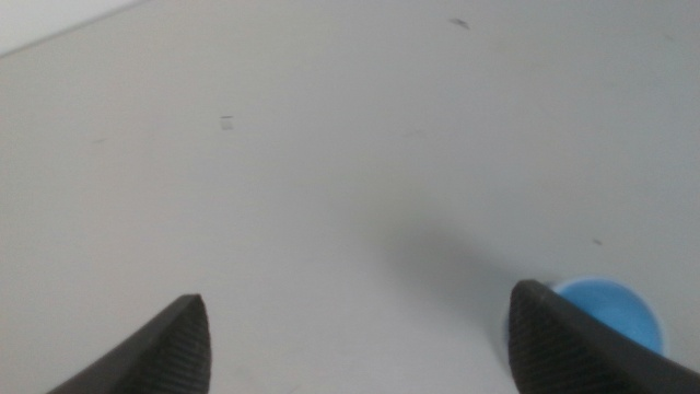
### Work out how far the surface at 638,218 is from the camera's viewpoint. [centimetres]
approximately 38 cm

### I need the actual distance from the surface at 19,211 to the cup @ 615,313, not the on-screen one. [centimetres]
approximately 49 cm

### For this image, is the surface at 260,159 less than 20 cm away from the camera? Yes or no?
no

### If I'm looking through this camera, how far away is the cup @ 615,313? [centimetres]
approximately 36 cm

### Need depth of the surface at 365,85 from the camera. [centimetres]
approximately 43 cm

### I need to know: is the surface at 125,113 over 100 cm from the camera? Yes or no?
no

